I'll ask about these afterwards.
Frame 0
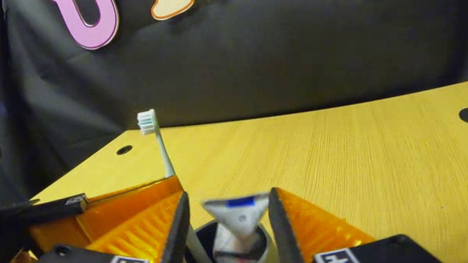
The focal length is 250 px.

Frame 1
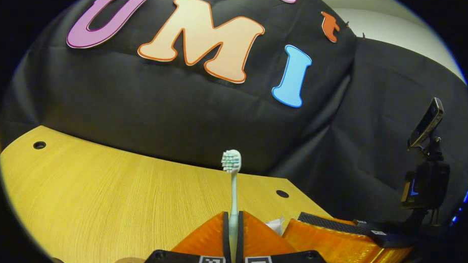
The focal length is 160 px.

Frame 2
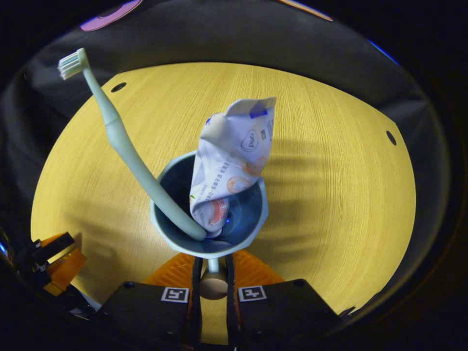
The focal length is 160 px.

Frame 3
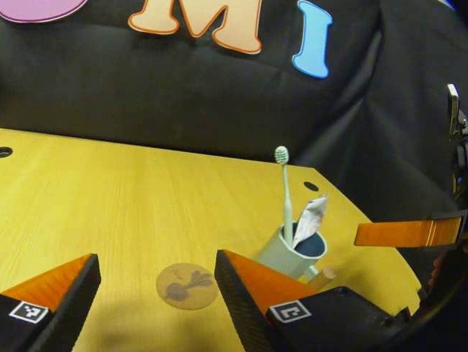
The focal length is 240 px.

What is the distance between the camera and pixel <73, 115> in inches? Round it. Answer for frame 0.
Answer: 27
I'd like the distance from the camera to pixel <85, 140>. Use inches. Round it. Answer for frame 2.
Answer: 9
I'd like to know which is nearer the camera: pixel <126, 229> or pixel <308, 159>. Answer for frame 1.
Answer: pixel <126, 229>
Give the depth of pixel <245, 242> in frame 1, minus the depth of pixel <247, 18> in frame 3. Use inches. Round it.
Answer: -15
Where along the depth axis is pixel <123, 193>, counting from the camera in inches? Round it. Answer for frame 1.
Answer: 10
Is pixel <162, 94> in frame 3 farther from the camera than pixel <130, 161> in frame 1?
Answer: Yes
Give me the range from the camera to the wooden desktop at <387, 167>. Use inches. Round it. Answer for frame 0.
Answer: 11
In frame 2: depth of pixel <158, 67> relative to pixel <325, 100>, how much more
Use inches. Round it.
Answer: 2
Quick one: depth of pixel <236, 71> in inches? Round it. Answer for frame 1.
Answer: 19
